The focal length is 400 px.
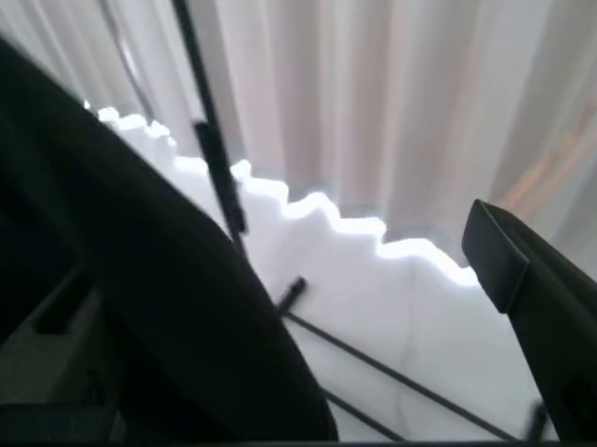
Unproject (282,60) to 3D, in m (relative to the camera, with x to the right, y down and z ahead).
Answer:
(-0.043, -0.439, 1.072)

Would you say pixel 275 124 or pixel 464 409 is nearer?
pixel 464 409

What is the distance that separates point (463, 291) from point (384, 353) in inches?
11.83

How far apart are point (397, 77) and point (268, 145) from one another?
22.21 inches

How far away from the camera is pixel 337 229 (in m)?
1.351

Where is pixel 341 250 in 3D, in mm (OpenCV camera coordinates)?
(135, 86, 1297)

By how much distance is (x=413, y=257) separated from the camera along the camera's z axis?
4.114 feet

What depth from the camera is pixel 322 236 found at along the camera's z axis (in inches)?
52.80

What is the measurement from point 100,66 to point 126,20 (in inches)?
18.55

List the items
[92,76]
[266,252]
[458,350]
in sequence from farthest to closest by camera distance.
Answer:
[92,76], [266,252], [458,350]

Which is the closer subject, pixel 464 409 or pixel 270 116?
pixel 464 409

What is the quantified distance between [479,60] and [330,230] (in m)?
0.703

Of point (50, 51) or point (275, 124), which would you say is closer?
point (275, 124)

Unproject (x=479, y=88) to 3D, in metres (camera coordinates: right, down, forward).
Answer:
(0.373, -0.279, 0.835)

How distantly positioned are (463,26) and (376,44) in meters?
0.197

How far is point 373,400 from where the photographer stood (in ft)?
3.318

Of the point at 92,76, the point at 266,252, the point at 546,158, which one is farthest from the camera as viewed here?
the point at 92,76

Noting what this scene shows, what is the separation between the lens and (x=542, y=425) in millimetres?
920

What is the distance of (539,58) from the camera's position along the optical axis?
28.60 inches

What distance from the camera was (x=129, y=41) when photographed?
1.427 metres

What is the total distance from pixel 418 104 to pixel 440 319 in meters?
0.586

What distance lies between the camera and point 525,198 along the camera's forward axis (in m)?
0.945

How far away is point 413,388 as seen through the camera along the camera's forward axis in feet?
3.344
